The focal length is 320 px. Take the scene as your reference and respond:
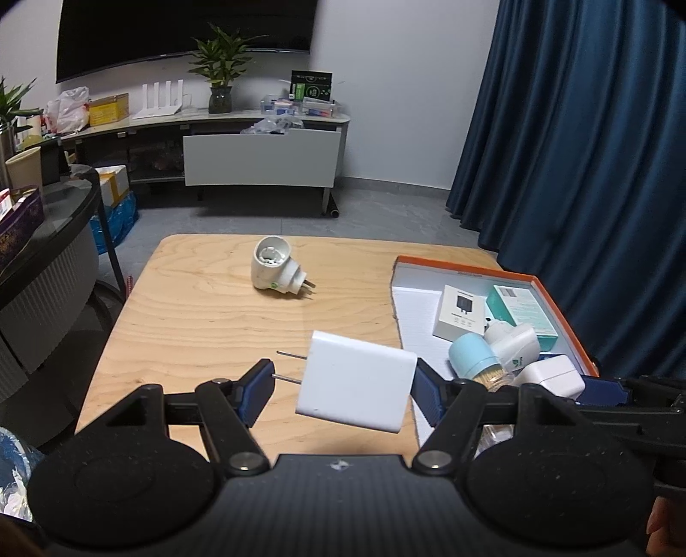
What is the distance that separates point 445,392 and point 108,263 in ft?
4.034

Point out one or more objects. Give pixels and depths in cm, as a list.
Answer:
- flat white rectangular wall charger (357, 380): 13.5 cm
- round white socket adapter (275, 270): 35.4 cm
- pale wooden table (206, 317): 34.0 cm

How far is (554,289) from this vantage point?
1.044 metres

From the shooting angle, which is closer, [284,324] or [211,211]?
[284,324]

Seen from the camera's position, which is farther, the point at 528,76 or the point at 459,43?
the point at 459,43

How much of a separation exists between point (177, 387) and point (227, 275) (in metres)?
0.178

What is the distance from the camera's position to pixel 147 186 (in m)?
1.364

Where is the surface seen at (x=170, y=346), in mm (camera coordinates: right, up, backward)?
(-179, -55, -299)

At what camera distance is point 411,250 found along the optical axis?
0.521 m

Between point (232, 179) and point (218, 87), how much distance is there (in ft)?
1.460

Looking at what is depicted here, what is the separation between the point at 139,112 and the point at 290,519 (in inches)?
67.08

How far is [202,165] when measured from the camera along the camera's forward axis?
106.1 cm

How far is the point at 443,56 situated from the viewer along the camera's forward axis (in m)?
1.237

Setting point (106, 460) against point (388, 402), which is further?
point (388, 402)

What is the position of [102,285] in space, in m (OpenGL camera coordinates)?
(-0.763, 0.024, -0.813)

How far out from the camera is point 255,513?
0.044 m

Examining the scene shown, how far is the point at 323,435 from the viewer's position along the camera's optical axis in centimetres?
25.4

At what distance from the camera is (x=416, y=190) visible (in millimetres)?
1761
